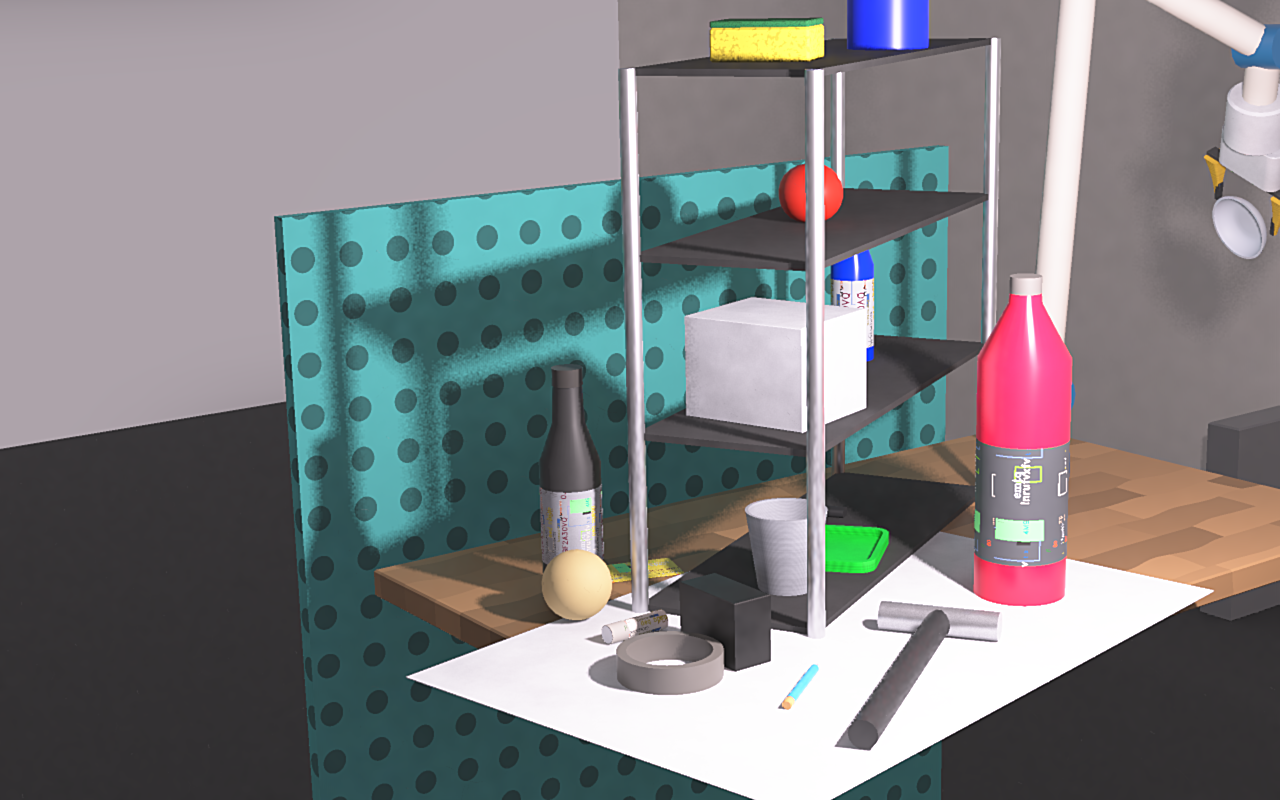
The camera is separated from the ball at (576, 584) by 181 cm.
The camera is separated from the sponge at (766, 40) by 179 cm.
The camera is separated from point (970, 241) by 530 cm.
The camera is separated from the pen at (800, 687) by 165 cm.
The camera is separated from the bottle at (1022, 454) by 182 cm.
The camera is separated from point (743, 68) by 171 cm.
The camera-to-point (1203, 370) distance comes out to 462 cm.
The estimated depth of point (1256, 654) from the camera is 402 cm.
